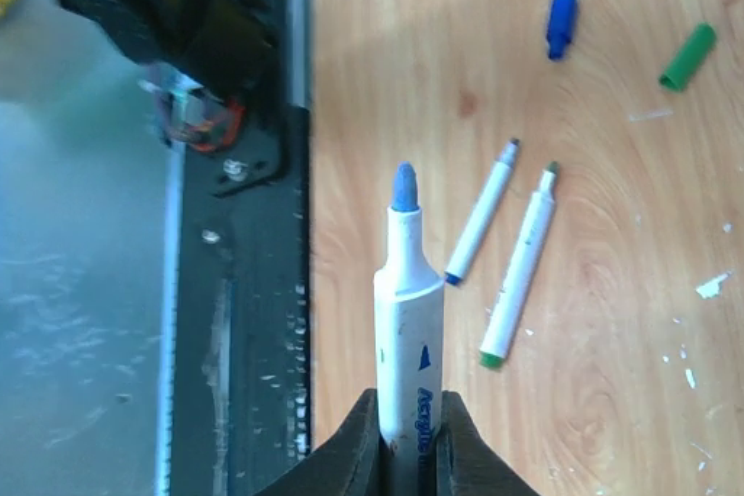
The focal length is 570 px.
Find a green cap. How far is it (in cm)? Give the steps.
Location: (691, 57)
Opposite edges: (668, 88), (711, 27)
Apparent size = √((711 − 668)² + (88 − 27)²) = 75 px
Physical size ≈ 3.4 cm
Distance from the camera = focal length × physical size / apparent size = 570 × 3.4 / 75 = 25.8 cm
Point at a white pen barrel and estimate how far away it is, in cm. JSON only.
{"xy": [411, 335], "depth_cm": 10.2}
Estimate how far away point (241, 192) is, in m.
0.403
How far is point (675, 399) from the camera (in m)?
0.252
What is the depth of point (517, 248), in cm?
28.8
